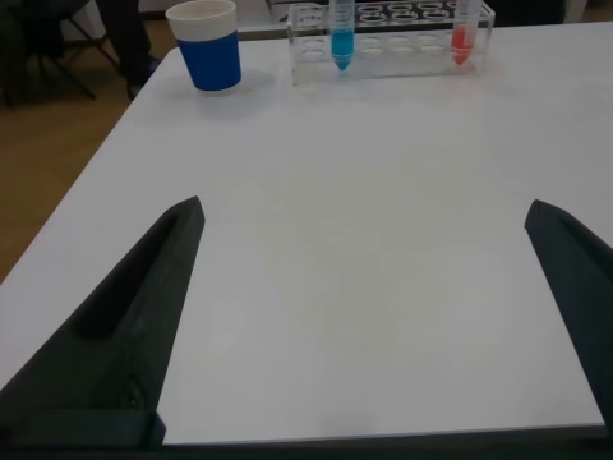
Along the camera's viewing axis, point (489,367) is 23 centimetres out.
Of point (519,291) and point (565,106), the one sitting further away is point (565,106).
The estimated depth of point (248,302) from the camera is 28 centimetres.
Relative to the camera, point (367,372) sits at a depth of 23 centimetres.
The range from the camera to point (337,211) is 34 centimetres.
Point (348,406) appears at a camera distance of 22 centimetres.
